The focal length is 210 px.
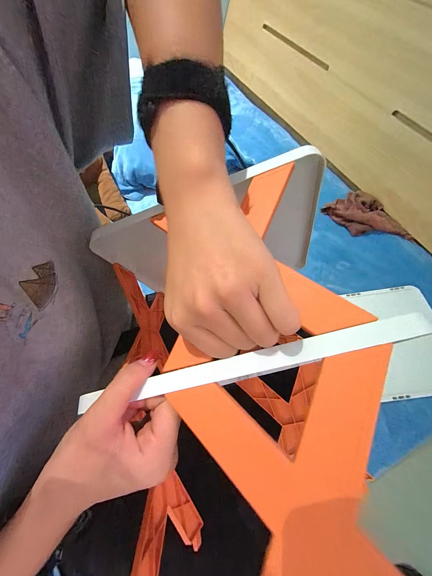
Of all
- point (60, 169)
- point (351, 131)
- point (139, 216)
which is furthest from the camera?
point (351, 131)

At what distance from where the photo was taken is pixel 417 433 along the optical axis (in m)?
0.400

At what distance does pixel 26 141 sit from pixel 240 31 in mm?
1144

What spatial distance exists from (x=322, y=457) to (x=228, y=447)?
0.051 metres

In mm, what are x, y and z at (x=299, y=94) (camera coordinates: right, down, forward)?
(294, -679, 741)

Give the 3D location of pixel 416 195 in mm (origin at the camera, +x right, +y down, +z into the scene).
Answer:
(546, -252, 574)

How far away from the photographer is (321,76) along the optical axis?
2.172 ft

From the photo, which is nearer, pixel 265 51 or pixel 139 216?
pixel 139 216

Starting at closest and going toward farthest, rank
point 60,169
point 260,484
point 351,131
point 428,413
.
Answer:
point 260,484, point 60,169, point 428,413, point 351,131

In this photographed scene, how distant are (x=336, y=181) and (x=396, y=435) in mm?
686

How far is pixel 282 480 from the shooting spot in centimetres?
11.2

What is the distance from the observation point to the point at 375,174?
0.625 meters

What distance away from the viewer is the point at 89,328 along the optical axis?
0.246m

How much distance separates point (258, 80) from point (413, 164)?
65.3 cm

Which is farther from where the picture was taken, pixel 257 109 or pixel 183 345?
pixel 257 109

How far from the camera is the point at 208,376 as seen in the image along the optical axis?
14.3 cm

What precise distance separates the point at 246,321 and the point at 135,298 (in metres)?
0.222

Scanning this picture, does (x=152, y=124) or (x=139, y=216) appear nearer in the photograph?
(x=152, y=124)

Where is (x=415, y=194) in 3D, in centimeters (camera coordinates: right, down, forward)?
(54.4, -25.4, 57.5)

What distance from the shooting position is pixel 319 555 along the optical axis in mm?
98

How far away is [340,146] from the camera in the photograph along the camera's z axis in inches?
26.46

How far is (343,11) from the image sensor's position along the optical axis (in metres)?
0.564

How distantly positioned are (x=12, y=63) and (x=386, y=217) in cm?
73.7
